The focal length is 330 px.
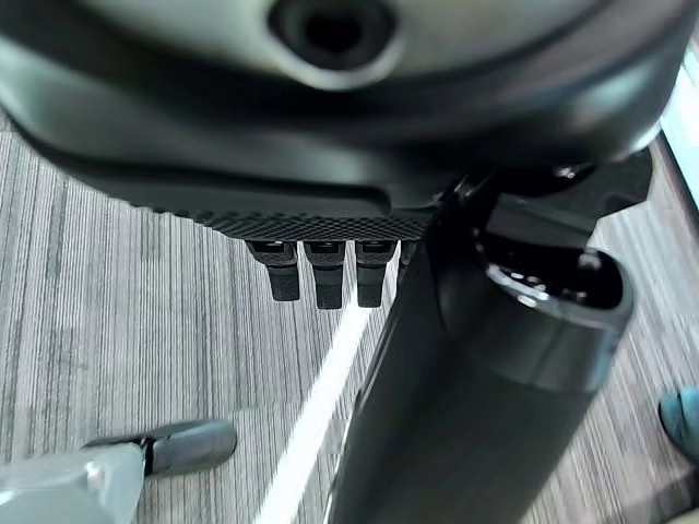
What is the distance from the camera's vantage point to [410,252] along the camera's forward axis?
0.374ft

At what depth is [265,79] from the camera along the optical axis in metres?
0.05

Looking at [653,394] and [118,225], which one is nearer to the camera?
[118,225]

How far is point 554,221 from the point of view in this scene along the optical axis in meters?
0.06

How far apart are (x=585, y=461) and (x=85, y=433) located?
87.8 cm

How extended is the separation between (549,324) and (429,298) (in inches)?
0.81

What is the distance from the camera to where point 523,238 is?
6.1 cm

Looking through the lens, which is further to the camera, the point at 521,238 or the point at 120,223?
the point at 120,223

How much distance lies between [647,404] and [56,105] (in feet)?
3.35

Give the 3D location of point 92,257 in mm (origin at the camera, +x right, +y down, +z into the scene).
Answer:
(-462, -30, 561)

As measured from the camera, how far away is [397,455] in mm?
74

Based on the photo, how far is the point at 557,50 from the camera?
4.3 centimetres

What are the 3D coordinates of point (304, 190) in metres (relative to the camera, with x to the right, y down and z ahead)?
(-0.011, -0.016, 0.062)

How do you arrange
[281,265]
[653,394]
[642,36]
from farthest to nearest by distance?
[653,394], [281,265], [642,36]

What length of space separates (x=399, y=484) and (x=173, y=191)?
78 mm

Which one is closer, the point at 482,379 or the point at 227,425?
the point at 482,379

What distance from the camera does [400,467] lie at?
74 millimetres

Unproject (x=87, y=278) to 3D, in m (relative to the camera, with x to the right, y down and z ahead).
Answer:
(-0.461, 0.007, 0.551)

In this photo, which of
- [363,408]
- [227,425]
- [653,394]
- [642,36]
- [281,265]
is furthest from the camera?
[653,394]

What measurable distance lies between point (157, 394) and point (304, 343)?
242mm

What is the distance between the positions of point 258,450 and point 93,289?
380mm

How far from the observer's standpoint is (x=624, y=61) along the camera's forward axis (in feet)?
0.14

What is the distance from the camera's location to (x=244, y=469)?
1.736 feet
